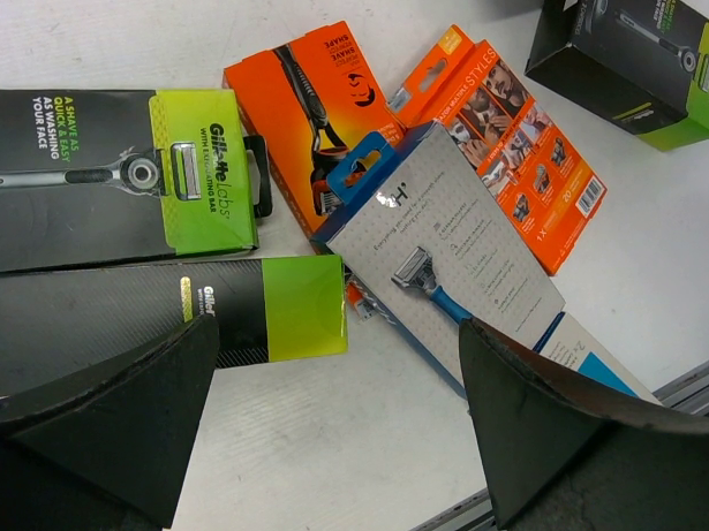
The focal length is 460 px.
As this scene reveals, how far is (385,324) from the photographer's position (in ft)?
1.172

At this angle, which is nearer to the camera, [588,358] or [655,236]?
[588,358]

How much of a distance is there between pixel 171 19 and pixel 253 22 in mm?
56

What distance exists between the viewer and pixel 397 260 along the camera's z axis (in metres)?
0.293

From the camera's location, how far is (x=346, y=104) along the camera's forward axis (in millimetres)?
327

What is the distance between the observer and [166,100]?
26.2 cm

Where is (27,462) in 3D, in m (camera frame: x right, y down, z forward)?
(-0.046, 0.027, 0.062)

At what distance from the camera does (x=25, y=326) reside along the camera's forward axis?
20.0cm

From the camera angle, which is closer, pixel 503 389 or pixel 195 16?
pixel 503 389

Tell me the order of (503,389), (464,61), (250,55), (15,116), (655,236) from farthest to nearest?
1. (655,236)
2. (464,61)
3. (250,55)
4. (15,116)
5. (503,389)

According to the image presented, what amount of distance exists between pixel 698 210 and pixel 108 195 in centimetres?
54.4

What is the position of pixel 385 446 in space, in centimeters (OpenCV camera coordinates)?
(2.5, 14.2, 35.4)

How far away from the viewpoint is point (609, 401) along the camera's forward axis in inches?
3.14

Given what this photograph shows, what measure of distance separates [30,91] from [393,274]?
22.7 centimetres

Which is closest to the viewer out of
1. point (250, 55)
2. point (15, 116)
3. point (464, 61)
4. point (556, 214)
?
point (15, 116)

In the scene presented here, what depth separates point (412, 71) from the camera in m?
0.372

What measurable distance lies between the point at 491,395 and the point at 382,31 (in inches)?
13.16

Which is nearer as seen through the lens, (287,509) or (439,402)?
(287,509)

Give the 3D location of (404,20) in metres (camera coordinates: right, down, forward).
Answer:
(0.041, -0.201, 0.371)

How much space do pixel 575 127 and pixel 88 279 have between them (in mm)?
417

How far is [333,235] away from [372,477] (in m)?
0.200

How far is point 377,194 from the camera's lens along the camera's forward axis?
282 mm

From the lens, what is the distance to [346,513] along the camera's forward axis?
34.2 centimetres
